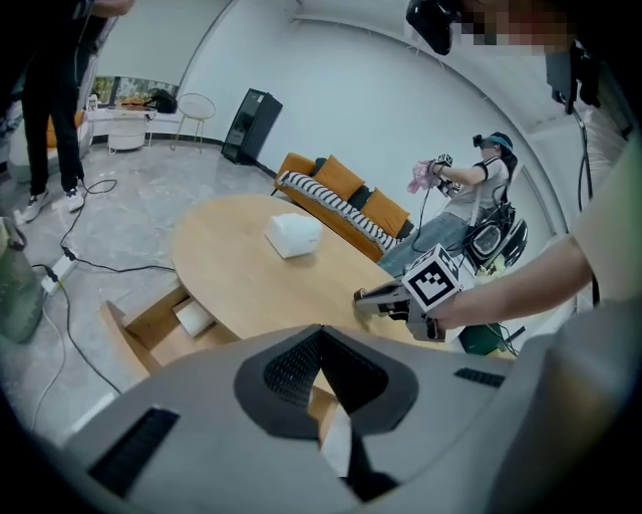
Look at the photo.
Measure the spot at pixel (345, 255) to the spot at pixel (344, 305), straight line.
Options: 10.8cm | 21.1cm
21.1cm

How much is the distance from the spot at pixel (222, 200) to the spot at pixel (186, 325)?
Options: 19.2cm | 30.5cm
30.5cm

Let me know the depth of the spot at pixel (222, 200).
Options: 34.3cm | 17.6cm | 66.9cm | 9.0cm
34.3cm

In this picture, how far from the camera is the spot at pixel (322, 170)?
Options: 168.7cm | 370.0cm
168.7cm

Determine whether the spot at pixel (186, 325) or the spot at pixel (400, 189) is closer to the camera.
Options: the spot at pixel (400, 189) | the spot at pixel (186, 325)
the spot at pixel (186, 325)

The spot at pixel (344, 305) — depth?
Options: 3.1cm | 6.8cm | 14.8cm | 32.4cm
32.4cm

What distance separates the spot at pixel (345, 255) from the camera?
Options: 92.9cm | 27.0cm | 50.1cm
50.1cm

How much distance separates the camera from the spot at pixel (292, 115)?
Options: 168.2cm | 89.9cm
168.2cm

